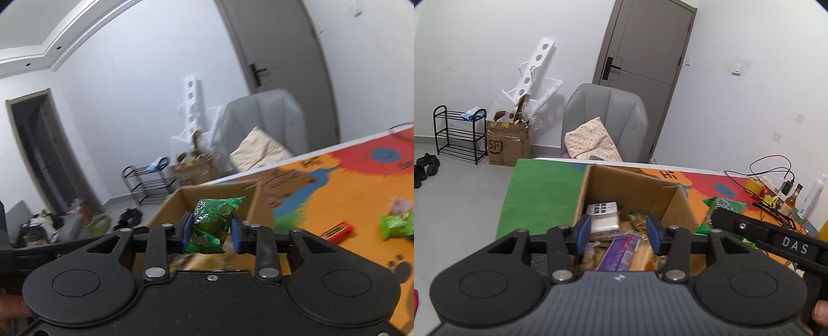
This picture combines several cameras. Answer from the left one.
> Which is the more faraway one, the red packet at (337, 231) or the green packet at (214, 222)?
red packet
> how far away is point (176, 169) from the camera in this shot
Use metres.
1.853
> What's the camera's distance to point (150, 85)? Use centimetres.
185.5
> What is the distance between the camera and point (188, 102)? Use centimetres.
179.5
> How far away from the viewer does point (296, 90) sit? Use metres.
1.661
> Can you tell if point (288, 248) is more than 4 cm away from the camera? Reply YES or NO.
YES
